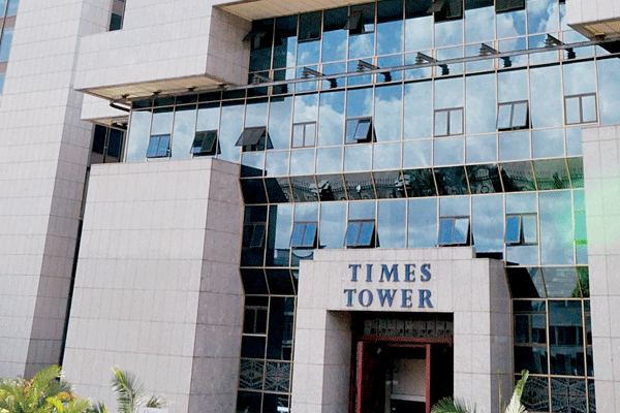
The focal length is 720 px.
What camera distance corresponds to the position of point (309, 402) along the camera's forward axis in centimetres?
2389

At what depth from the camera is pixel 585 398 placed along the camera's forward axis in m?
21.7

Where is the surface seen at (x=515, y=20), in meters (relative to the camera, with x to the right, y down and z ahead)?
(7.02, -6.38, 24.53)

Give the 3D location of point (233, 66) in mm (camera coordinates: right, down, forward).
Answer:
(-3074, -5591, 28641)

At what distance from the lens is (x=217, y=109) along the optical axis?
96.2 ft

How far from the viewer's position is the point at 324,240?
2655 centimetres

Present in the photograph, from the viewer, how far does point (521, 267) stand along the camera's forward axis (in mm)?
22922

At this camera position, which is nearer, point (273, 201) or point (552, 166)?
point (552, 166)

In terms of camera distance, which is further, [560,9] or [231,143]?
[231,143]

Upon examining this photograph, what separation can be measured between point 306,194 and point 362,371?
22.7 ft

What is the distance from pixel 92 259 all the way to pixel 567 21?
63.8 feet

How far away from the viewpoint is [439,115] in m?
25.0

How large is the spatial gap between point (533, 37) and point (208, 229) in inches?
525

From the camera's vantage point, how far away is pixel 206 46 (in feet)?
90.8

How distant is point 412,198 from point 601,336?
26.9 ft

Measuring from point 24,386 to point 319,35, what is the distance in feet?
54.6

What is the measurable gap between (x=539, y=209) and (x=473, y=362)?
5450 mm

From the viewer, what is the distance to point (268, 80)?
93.6 feet

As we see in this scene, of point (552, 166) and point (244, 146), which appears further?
point (244, 146)

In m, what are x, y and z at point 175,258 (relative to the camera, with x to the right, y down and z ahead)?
(-5.04, 1.95, 26.83)

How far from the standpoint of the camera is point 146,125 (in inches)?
1209
